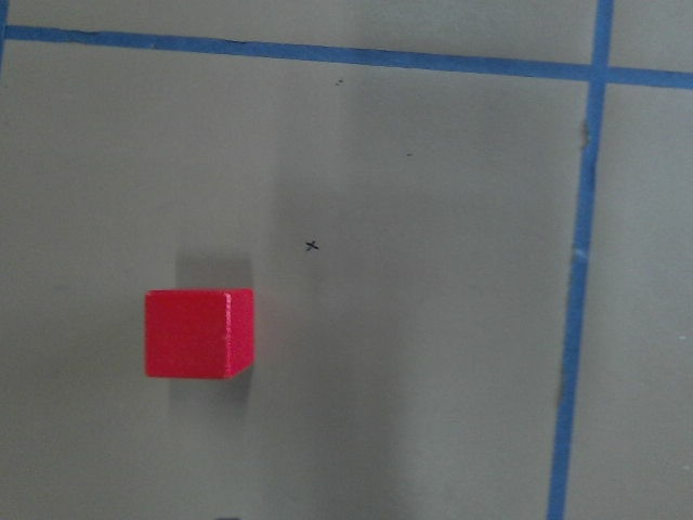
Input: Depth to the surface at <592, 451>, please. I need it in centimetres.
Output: 30.4 cm.
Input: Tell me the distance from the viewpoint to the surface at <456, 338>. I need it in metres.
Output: 0.313 m.
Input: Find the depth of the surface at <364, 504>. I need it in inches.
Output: 12.5 in.
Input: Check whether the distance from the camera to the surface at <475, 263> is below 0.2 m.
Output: No.
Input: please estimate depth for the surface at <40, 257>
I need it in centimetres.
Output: 34.0 cm.
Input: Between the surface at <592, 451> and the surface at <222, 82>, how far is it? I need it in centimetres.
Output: 32.9 cm.
